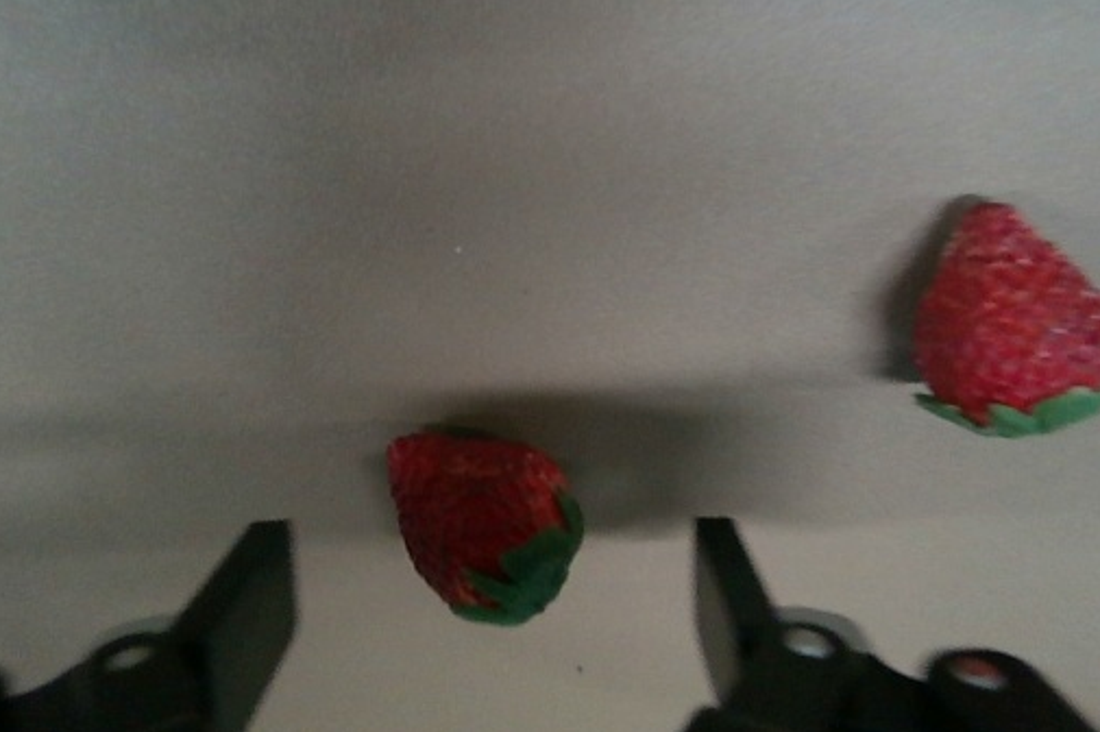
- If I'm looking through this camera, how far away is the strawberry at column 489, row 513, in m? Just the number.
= 0.148
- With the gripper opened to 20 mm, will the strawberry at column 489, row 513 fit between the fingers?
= No.
